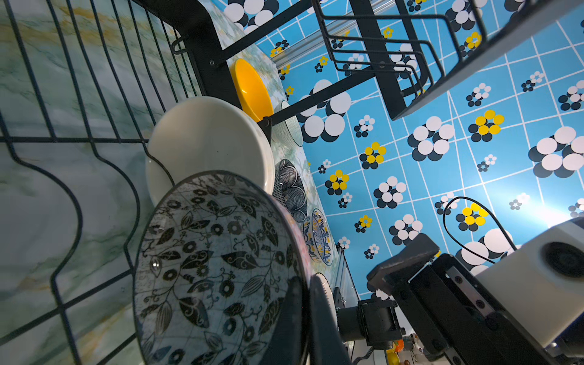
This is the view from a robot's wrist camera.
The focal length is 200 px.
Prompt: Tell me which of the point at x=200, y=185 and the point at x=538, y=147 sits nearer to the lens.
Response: point at x=200, y=185

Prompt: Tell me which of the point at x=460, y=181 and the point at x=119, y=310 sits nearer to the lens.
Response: point at x=119, y=310

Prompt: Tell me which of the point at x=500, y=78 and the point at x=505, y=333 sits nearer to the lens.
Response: point at x=505, y=333

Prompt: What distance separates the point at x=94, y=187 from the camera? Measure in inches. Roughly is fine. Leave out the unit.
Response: 6

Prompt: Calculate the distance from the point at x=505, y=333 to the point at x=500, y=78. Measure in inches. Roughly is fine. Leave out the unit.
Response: 30

